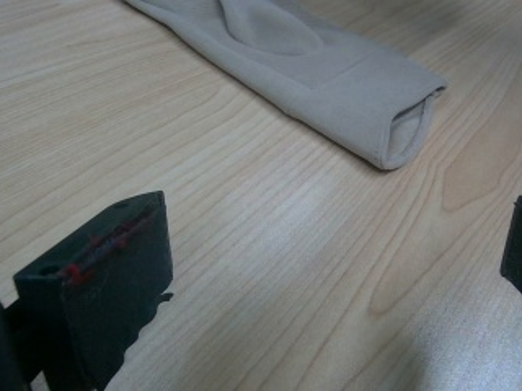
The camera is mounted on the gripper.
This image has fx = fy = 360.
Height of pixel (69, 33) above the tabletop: 0.0 cm
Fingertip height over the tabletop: 2.3 cm
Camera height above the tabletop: 11.4 cm
